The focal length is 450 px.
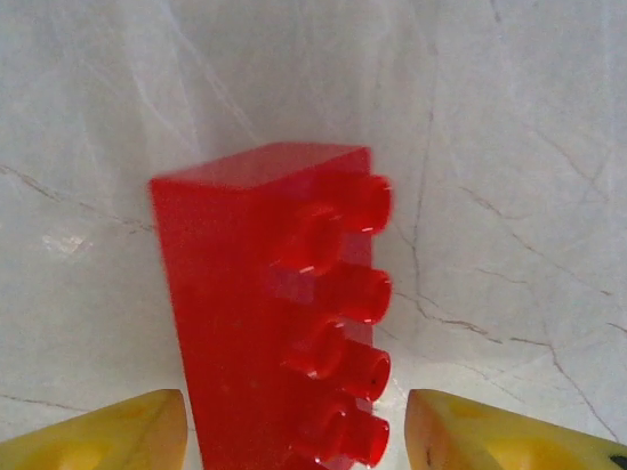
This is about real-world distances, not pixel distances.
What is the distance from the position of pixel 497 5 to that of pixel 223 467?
10.0 cm

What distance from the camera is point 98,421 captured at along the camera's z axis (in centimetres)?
7.2

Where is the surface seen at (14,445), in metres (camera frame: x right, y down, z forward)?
(-0.045, 0.032, 0.064)

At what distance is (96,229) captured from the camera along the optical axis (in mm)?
86

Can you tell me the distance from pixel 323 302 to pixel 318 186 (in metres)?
0.020

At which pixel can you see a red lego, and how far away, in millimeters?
[264, 312], 67 millimeters

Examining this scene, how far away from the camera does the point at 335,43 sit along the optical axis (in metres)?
0.080

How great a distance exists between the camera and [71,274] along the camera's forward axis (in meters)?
0.089

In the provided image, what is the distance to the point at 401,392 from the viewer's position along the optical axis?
0.357ft

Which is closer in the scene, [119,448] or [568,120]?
[119,448]

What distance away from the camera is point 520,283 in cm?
10.2

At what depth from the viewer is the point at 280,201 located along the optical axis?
0.213 ft

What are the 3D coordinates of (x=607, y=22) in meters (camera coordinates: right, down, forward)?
(0.054, -0.039, 0.085)

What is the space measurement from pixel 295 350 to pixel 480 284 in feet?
0.167

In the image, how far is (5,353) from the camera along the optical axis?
93mm

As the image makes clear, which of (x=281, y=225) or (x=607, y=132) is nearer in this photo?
(x=281, y=225)

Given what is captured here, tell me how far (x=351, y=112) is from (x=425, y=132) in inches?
0.60
